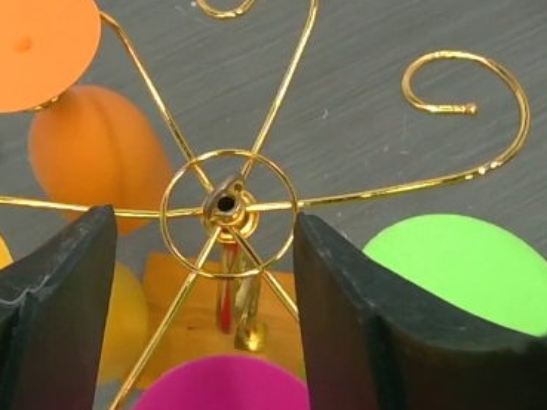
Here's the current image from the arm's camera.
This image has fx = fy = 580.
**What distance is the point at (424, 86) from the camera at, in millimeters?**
627

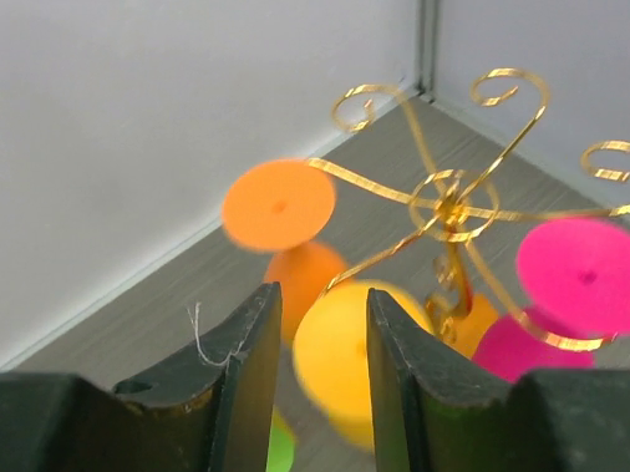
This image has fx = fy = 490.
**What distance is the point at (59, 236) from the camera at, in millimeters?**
624

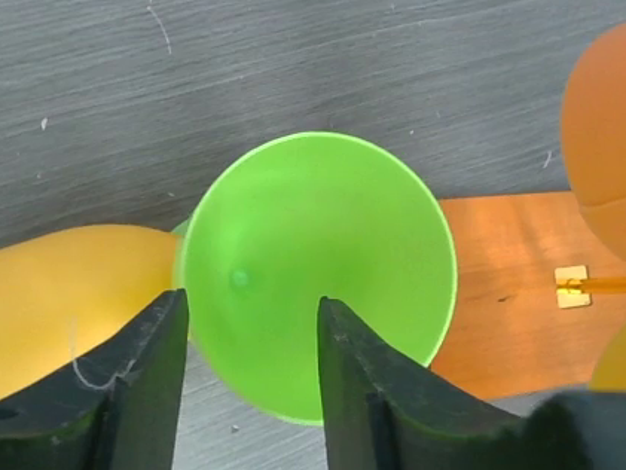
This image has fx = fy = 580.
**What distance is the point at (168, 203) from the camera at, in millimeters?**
313

